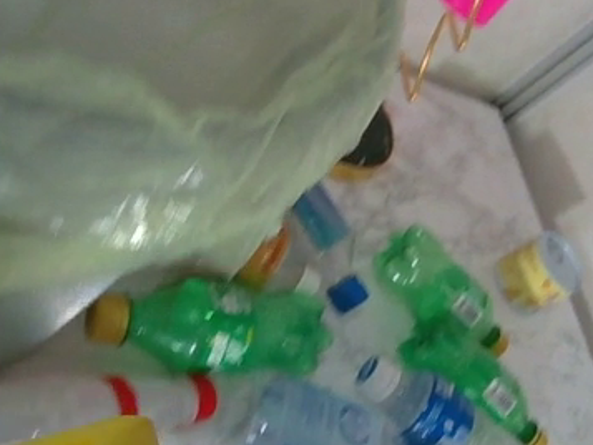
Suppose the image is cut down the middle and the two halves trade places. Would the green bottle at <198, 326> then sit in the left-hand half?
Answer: no
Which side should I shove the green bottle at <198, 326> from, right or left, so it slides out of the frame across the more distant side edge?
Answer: left
